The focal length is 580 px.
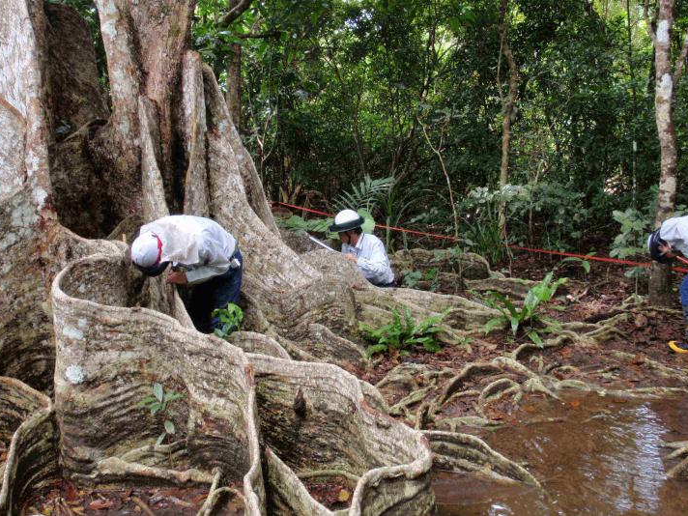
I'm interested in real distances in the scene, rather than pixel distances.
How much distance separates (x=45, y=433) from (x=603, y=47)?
31.7ft

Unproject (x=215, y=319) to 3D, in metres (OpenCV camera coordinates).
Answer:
(-1.10, 0.53, 4.99)

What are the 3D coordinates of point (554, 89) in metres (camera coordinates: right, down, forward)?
(3.58, -2.87, 9.78)

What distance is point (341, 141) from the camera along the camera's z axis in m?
12.1

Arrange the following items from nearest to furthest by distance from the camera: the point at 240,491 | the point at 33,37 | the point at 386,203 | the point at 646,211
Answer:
the point at 240,491
the point at 33,37
the point at 646,211
the point at 386,203

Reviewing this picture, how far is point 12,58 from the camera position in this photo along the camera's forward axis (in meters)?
5.10

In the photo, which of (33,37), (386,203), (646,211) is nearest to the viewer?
(33,37)

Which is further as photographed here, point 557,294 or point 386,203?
point 386,203

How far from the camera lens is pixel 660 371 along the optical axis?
16.7ft

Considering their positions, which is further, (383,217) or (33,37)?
(383,217)

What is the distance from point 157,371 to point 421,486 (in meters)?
1.68

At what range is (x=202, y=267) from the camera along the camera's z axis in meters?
4.79

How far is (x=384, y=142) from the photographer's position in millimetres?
12444

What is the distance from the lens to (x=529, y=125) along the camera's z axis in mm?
10230

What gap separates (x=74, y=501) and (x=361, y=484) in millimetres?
1736

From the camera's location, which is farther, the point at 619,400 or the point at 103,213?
the point at 103,213

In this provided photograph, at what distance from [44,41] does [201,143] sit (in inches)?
63.0

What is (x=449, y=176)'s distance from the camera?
11.5 metres

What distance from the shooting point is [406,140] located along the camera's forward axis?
38.7ft

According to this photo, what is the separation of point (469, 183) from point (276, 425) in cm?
905

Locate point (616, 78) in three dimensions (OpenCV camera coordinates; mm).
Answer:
(4566, -2998, 9591)

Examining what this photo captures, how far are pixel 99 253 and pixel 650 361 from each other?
4754mm

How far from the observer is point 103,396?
10.7ft
